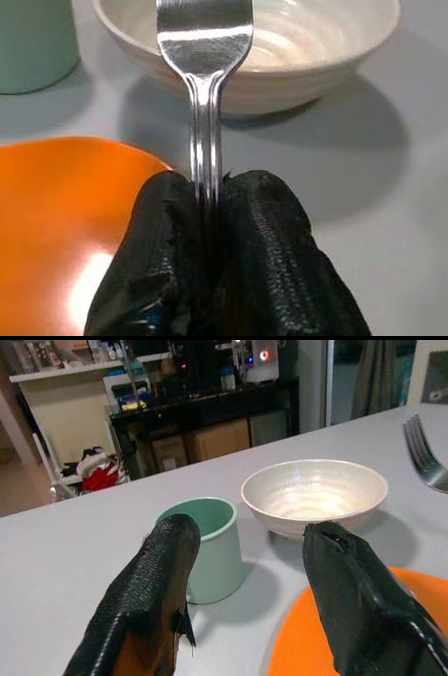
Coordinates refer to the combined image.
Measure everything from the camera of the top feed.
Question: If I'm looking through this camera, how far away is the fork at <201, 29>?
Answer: 12.1 cm

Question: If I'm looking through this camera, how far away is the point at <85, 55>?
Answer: 31.5 cm

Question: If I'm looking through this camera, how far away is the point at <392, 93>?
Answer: 30.3 cm

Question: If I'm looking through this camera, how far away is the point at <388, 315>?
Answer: 19.8 cm

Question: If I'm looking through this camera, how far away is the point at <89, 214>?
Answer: 21.2 cm

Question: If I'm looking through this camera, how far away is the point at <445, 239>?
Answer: 22.7 cm

